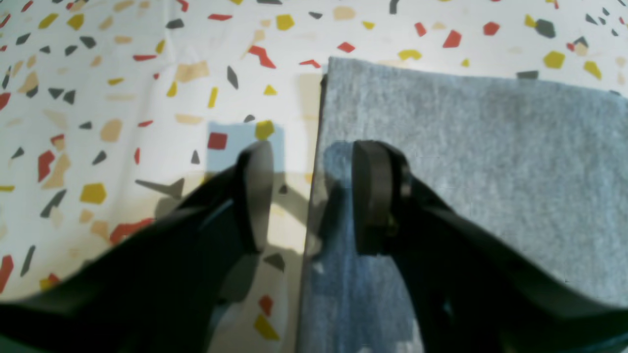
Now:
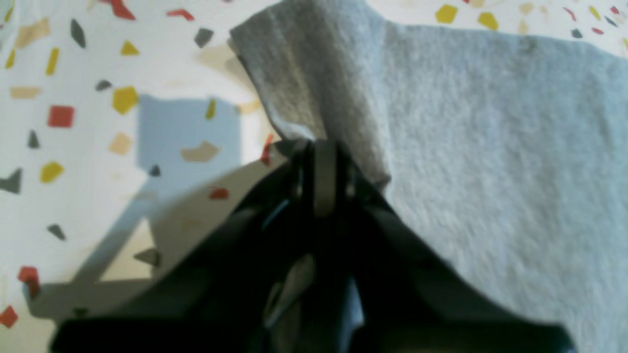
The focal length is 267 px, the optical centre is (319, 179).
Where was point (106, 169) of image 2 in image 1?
hidden
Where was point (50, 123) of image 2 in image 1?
[209, 145]
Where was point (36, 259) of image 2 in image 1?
hidden
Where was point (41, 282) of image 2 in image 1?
hidden
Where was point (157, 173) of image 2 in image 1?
[284, 191]
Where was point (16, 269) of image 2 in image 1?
hidden
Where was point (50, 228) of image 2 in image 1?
hidden
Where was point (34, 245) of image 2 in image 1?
hidden
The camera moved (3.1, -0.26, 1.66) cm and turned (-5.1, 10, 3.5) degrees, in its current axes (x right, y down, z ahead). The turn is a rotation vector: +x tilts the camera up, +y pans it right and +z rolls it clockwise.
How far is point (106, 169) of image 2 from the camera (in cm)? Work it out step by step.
Same point in image 1: hidden, so can't triangulate
Depth ≈ 11.9 cm
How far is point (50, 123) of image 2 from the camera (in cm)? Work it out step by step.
Same point in image 1: (209, 145)
Lens distortion: small
With the camera's turn undone = (209, 145) rotated by (5.1, -10, -3.5) degrees = (144, 125)
Disparity in x = 144 - 50 = 94 px
Pixels from centre = 144 - 319 = -175 px
Depth = (focal length * move right - pixels from centre * move ahead) / disparity = (267 * 3.1 - (-175) * 1.66) / 94 = (827.7 - (-290.5)) / 94 = 1118.2 / 94 = 11.9 cm
